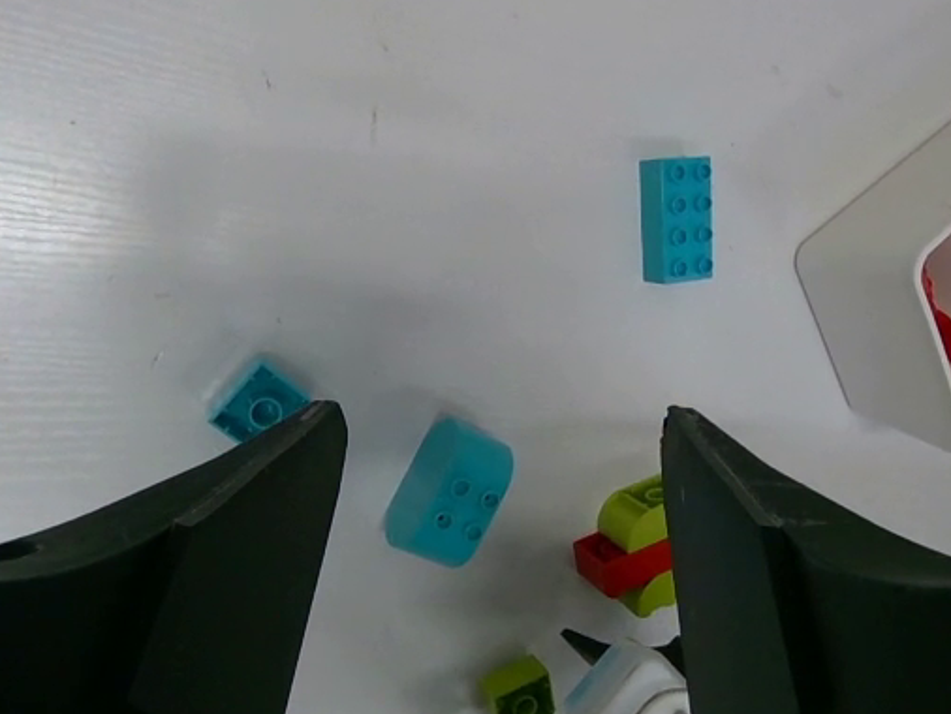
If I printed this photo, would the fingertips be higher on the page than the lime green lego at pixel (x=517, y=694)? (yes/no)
yes

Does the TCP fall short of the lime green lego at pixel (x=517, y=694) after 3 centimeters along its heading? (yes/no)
no

